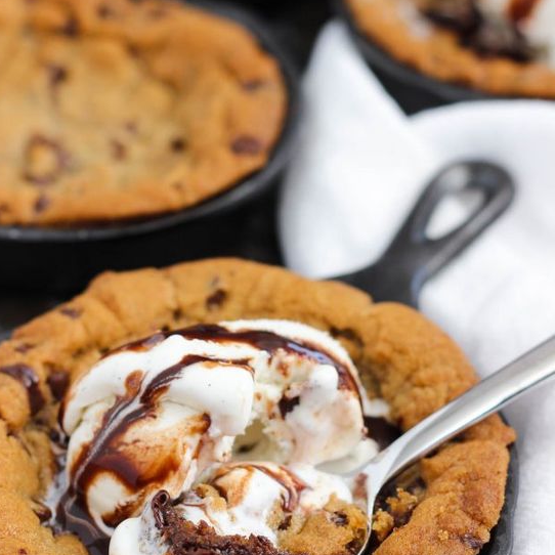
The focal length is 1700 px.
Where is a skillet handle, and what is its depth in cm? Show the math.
Pixel: (442, 249)
Endpoints: (371, 294), (500, 167)
Apparent size = √((500 − 371)² + (294 − 167)²) = 181 px
Physical size ≈ 4.6 cm
Depth = focal length × physical size / apparent size = 1700 × 4.6 / 181 = 43.2 cm
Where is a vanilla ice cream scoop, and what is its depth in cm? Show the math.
Pixel: (205, 410)
Endpoints: (68, 449), (354, 371)
Apparent size = √((354 − 68)² + (449 − 371)²) = 296 px
Physical size ≈ 6.2 cm
Depth = focal length × physical size / apparent size = 1700 × 6.2 / 296 = 35.6 cm
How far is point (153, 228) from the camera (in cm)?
43.8
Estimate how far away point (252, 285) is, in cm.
40.6
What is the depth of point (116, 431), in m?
0.351
